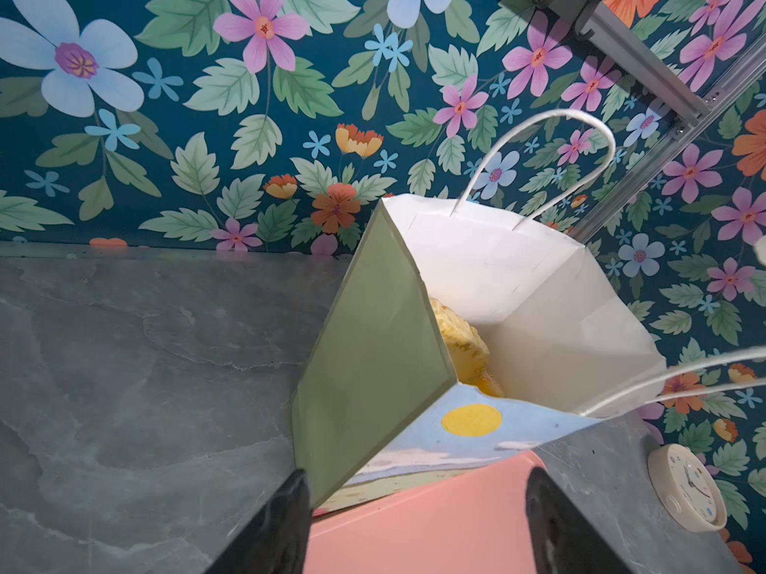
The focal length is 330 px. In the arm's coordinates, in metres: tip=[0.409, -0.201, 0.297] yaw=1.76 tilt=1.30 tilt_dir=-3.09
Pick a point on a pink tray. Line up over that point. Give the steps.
Pink tray: pixel (442, 535)
Where the gripper would land: below the image
Offset right in the image ≈ 0.167 m
Offset up in the image ≈ 0.057 m
Image right, in the arm's axes = (cos(yaw), sin(yaw)) = (cos(1.76), sin(1.76)) = (-0.188, 0.982)
Image up, in the arm's axes = (-sin(yaw), cos(yaw)) = (-0.982, -0.188)
Move = offset right · image right + offset up · image up = 0.167 · (-0.188, 0.982) + 0.057 · (-0.982, -0.188) = (-0.087, 0.153) m
Goal = tip + move = (0.409, -0.201) + (-0.087, 0.153) = (0.322, -0.048) m
Distance to move = √((-0.087)² + 0.153²) = 0.176 m
Lined up already (within 0.02 m)? 0.176 ≥ 0.02, so no
